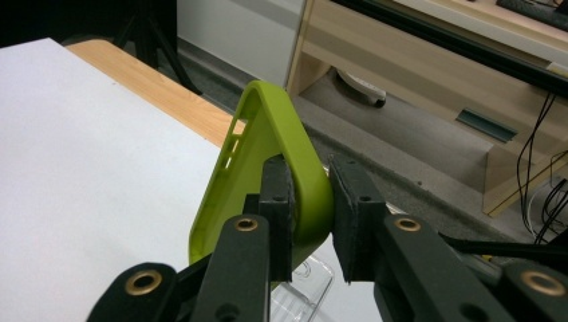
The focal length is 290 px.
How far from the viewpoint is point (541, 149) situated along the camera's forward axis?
3.637ft

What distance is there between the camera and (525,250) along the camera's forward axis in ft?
3.22

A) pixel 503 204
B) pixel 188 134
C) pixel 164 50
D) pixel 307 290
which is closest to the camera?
pixel 307 290

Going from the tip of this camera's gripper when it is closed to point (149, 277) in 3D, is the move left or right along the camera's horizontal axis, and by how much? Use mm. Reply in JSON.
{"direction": "left", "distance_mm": 35}

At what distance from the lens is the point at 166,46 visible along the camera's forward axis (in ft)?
4.95

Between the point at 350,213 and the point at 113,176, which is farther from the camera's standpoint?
the point at 113,176

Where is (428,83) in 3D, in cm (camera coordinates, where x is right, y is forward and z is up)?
(60.7, 121.5, 32.1)

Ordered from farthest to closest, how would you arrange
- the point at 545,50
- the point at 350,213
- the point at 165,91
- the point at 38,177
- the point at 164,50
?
the point at 164,50 → the point at 545,50 → the point at 165,91 → the point at 38,177 → the point at 350,213

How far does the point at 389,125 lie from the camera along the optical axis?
5.724 ft

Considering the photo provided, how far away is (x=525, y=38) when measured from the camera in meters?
0.93

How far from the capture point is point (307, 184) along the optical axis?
91 millimetres

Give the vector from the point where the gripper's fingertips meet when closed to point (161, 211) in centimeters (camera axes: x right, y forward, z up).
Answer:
(-15.8, 24.3, -5.6)

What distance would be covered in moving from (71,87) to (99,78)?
1.92 inches

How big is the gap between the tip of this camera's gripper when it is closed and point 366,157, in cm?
144.9

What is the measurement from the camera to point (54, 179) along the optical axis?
355mm

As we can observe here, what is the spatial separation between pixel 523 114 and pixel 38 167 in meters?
1.42

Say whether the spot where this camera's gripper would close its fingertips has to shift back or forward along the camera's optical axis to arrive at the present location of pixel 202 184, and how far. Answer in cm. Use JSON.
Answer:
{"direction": "forward", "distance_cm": 28.3}

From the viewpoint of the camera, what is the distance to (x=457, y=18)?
0.99m

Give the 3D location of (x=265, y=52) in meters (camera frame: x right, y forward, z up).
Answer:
(-0.092, 1.548, 0.572)

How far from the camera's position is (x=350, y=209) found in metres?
0.08

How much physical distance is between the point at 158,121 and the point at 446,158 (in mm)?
1615

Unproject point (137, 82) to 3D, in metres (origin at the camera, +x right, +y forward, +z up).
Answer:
(-0.280, 0.555, 0.150)

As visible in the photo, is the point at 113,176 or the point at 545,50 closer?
the point at 113,176

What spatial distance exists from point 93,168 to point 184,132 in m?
0.13

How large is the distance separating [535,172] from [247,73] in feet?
4.75

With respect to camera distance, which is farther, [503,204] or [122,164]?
[503,204]
